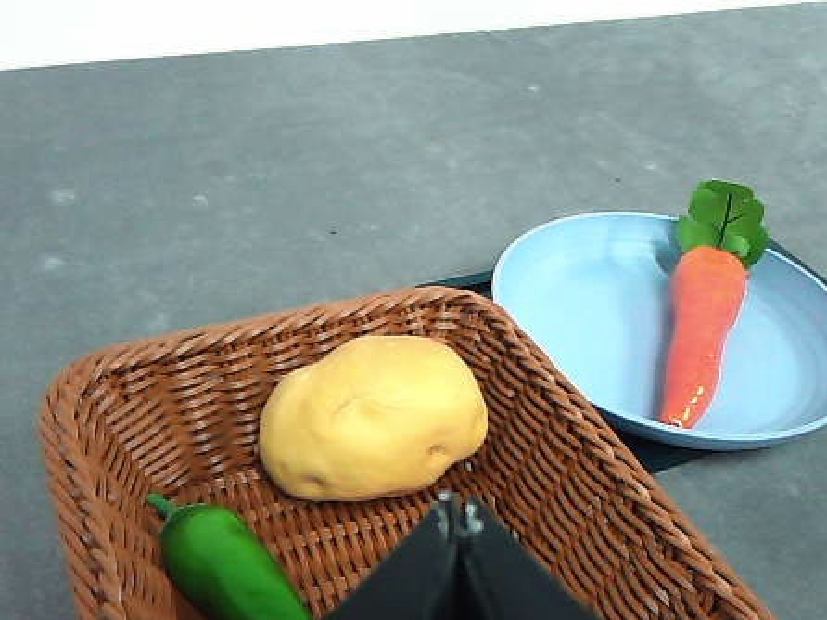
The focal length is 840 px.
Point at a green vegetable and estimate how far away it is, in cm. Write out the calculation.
Pixel: (216, 559)
Edges: (185, 597), (256, 537)
Size in pixels = √((256 - 185)² + (597 - 537)²) = 93 px
Actual size ≈ 3.1 cm
Distance = focal length × actual size / size in pixels = 840 × 3.1 / 93 = 28.0 cm
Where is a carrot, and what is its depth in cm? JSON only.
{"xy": [724, 238], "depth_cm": 49.6}
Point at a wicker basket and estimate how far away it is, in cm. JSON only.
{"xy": [154, 414], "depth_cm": 34.0}
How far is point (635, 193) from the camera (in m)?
0.618
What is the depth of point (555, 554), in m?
0.333
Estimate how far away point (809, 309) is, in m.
0.500
